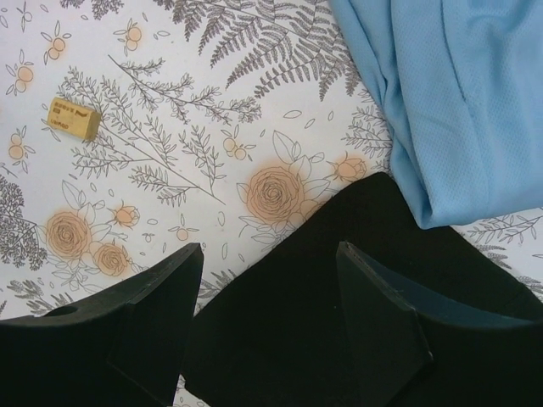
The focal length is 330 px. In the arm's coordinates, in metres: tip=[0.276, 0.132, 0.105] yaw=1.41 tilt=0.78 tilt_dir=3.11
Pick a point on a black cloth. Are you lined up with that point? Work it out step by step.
Black cloth: pixel (268, 345)
Going straight down, the gripper lands at: (287, 220)
Error right in the picture ≈ -0.013 m
Error up in the picture ≈ -0.089 m
Picture right, in the arm's axes = (cos(yaw), sin(yaw)) = (cos(1.41), sin(1.41)) = (0.160, 0.987)
Picture up, in the arm's axes = (-sin(yaw), cos(yaw)) = (-0.987, 0.160)
Move = error right × picture right + error up × picture up = -0.013 × (0.160, 0.987) + (-0.089) × (-0.987, 0.160) = (0.086, -0.027) m
Goal = tip + move = (0.276, 0.132) + (0.086, -0.027) = (0.362, 0.105) m
Distance to move = √(0.086² + (-0.027)²) = 0.090 m
Lined up (within 0.02 m)? 0.090 ≥ 0.02, so no
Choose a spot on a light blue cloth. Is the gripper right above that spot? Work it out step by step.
Light blue cloth: pixel (451, 68)
Going straight down, the gripper lands at: (287, 220)
Error right in the picture ≈ 0.094 m
Error up in the picture ≈ 0.093 m
Picture right, in the arm's axes = (cos(yaw), sin(yaw)) = (cos(1.41), sin(1.41)) = (0.160, 0.987)
Picture up, in the arm's axes = (-sin(yaw), cos(yaw)) = (-0.987, 0.160)
Move = error right × picture right + error up × picture up = 0.094 × (0.160, 0.987) + 0.093 × (-0.987, 0.160) = (-0.077, 0.108) m
Goal = tip + move = (0.276, 0.132) + (-0.077, 0.108) = (0.199, 0.240) m
Distance to move = √((-0.077)² + 0.108²) = 0.133 m
Lined up (within 0.02 m)? 0.133 ≥ 0.02, so no
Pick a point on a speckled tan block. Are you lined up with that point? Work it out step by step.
Speckled tan block: pixel (78, 120)
Going straight down, the gripper lands at: (287, 220)
Error right in the picture ≈ -0.151 m
Error up in the picture ≈ 0.072 m
Picture right, in the arm's axes = (cos(yaw), sin(yaw)) = (cos(1.41), sin(1.41)) = (0.160, 0.987)
Picture up, in the arm's axes = (-sin(yaw), cos(yaw)) = (-0.987, 0.160)
Move = error right × picture right + error up × picture up = -0.151 × (0.160, 0.987) + 0.072 × (-0.987, 0.160) = (-0.095, -0.138) m
Goal = tip + move = (0.276, 0.132) + (-0.095, -0.138) = (0.181, -0.006) m
Distance to move = √((-0.095)² + (-0.138)²) = 0.168 m
Lined up (within 0.02 m)? 0.168 ≥ 0.02, so no
